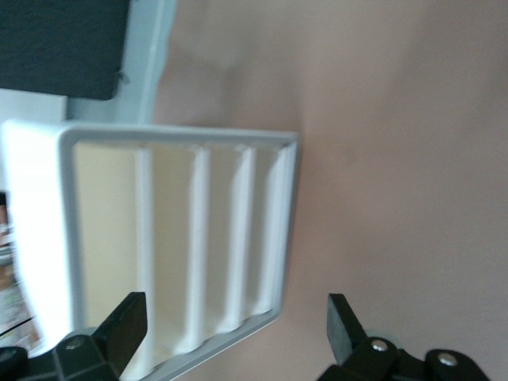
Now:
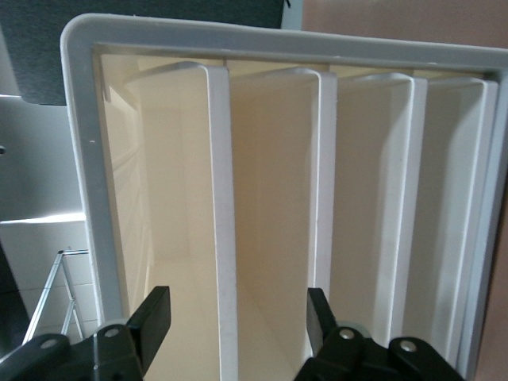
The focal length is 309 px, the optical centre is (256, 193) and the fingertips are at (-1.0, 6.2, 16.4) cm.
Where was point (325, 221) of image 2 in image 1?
[202, 230]
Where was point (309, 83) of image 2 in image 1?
[193, 150]
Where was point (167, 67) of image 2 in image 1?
[109, 145]
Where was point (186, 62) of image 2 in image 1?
[123, 143]
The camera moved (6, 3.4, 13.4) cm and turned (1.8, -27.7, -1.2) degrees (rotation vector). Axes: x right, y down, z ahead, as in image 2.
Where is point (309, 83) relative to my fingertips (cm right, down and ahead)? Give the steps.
In image 1: (193, 150)
Lens distortion: small
Without the rotation = (193, 150) rotated by (-1.8, 27.7, 1.2) degrees = (346, 160)
Disparity in y = 160 - 83 = 77 px
Pixels from centre = 160 - 193 = -33 px
Depth = (focal length * move down - pixels from centre * move ahead) / disparity = (309 * 3.4 - (-33) * 13.4) / 77 = (1050.6 - (-442.2)) / 77 = 1492.8 / 77 = 19.4 cm
Right of the camera = (x - centre x) * depth / focal length = (309 - 256) * 19.4 / 309 = 3.3 cm
Down from the camera = (y - centre y) * depth / focal length = (83 - 193) * 19.4 / 309 = -6.9 cm
Offset = (right, down, depth) - fingertips = (3.3, -6.9, 19.4) - (-1.0, 6.2, 16.4) = (4.3, -13.1, 3.0) cm
Would closing now pinch that exact spot? no
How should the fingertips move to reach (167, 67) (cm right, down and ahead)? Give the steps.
In image 1: (109, 145)
Lens distortion: small
Without the rotation = (109, 145) rotated by (-1.8, 27.7, 1.2) degrees = (269, 158)
Disparity in x = 269 - 167 = 102 px
Pixels from centre = 269 - 256 = 13 px
Depth = (focal length * move right - pixels from centre * move ahead) / disparity = (309 * 6 - 13 * 13.4) / 102 = (1854 - 174.2) / 102 = 1679.8 / 102 = 16.5 cm
Right of the camera = (x - centre x) * depth / focal length = (167 - 256) * 16.5 / 309 = -4.8 cm
Down from the camera = (y - centre y) * depth / focal length = (67 - 193) * 16.5 / 309 = -6.7 cm
Offset = (right, down, depth) - fingertips = (-4.8, -6.7, 16.5) - (-1.0, 6.2, 16.4) = (-3.8, -12.9, 0.1) cm
Would closing now pinch that exact spot? no
